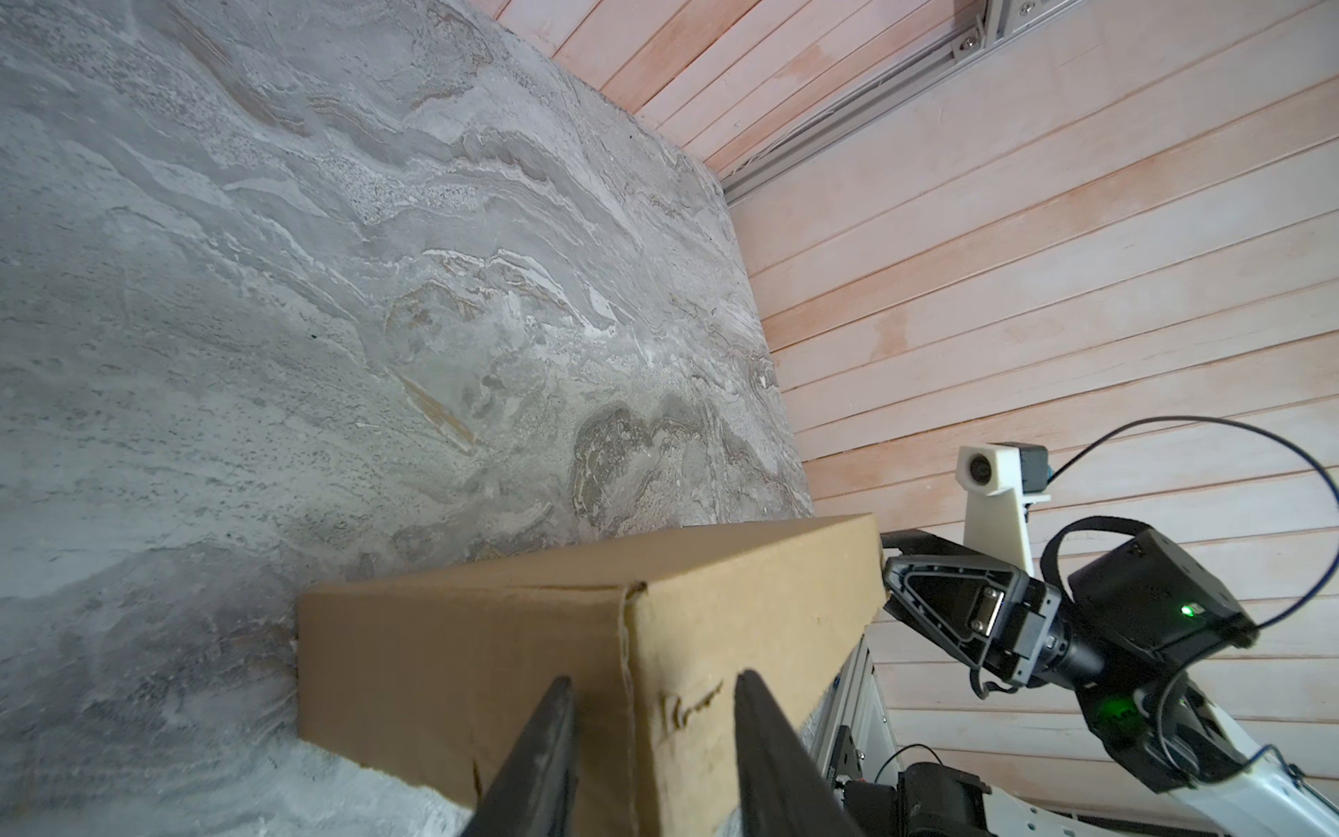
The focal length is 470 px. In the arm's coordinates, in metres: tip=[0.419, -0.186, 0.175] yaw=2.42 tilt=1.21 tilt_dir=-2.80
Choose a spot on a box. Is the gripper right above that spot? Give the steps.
Box: pixel (448, 653)
Where the gripper would land: (651, 703)
Gap right in the picture ≈ -0.013 m
Gap up in the picture ≈ 0.011 m
Picture right, in the arm's axes = (cos(yaw), sin(yaw)) = (cos(2.42), sin(2.42)) = (-0.751, 0.661)
Picture up, in the arm's axes = (-sin(yaw), cos(yaw)) = (-0.661, -0.751)
Move = gap right × picture right + gap up × picture up = -0.013 × (-0.751, 0.661) + 0.011 × (-0.661, -0.751) = (0.002, -0.017) m
Goal = tip + move = (0.419, -0.186) + (0.002, -0.017) = (0.421, -0.203) m
Length of the move = √(0.002² + (-0.017)²) = 0.017 m
Lined up (within 0.02 m)? 0.017 < 0.02, so yes
